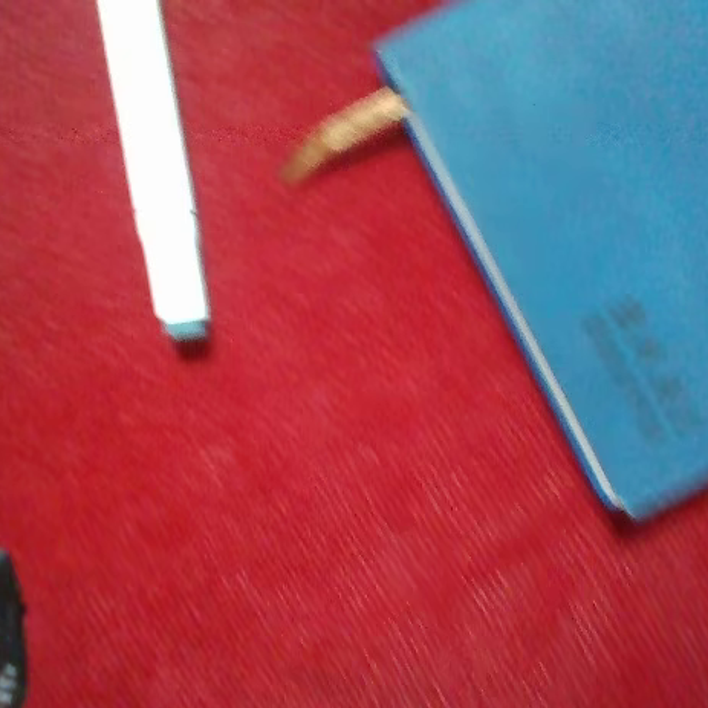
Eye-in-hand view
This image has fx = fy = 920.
<question>Please estimate how far the white pen at (156, 170) lies ahead of the gripper tips along its pointing axis. (Unit: mm)</question>
<answer>180</answer>
<question>How far off is the blue notebook at (627, 201) from the fingertips in each gripper direction? (Unit: mm) Count left and up and forward as positive.</question>
<answer>-76, 18, 167</answer>
<question>Along the approach direction, how far is the orange ribbon at (344, 129) past the fingertips? (Unit: mm)</question>
<answer>189</answer>
